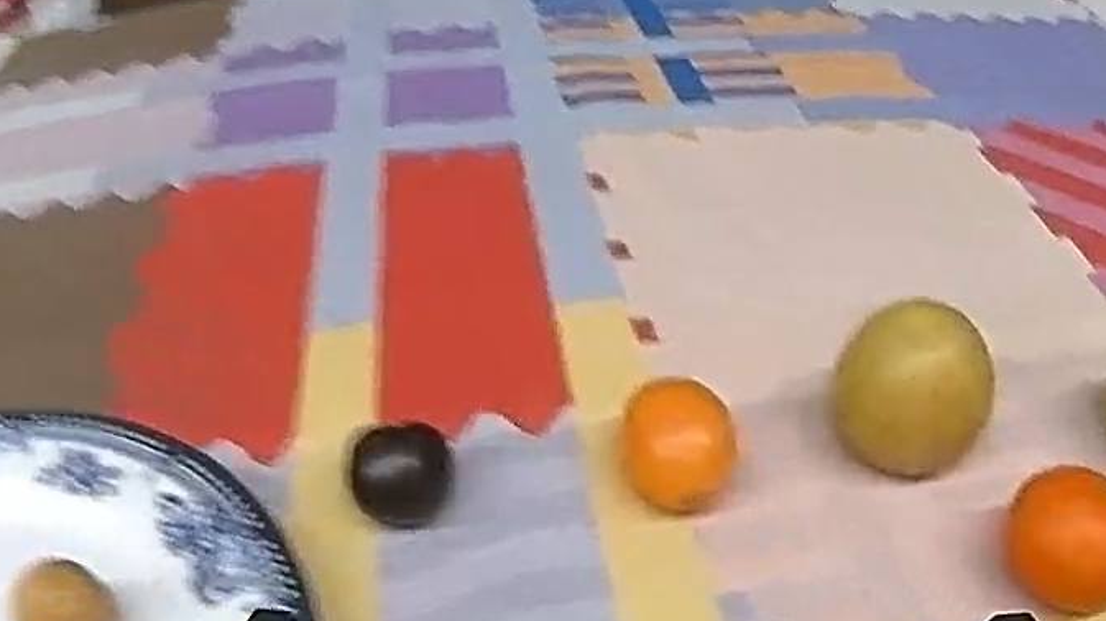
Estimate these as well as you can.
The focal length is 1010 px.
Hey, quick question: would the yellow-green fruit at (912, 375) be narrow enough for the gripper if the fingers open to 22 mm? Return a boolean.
False
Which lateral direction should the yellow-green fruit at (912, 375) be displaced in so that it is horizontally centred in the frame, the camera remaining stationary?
Left.
